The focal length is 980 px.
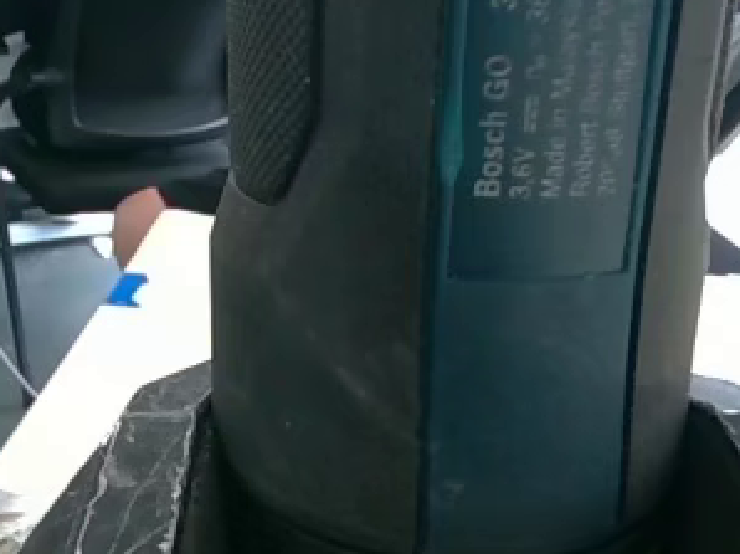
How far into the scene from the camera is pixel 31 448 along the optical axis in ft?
1.417

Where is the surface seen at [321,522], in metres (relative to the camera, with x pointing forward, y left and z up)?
(0.070, 0.004, -0.018)

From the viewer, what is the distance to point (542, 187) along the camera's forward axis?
0.199 feet

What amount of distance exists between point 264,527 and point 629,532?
28mm

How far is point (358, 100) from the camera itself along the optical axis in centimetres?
6.1

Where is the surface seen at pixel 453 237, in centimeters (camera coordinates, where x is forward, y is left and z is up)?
(6.1, -0.5, 0.2)

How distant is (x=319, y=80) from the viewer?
0.204 feet

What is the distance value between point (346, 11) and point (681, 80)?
22 millimetres

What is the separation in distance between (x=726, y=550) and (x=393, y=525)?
25mm

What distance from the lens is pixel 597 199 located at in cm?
6.2

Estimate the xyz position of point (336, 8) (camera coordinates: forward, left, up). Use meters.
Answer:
(0.060, 0.002, 0.017)

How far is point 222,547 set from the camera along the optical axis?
0.256 feet

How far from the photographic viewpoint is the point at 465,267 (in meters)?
0.061

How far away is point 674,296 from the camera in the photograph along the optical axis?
0.068 meters

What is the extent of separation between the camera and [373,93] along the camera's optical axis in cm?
6.0

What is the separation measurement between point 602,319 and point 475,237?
11mm

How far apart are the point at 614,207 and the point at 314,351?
0.072ft
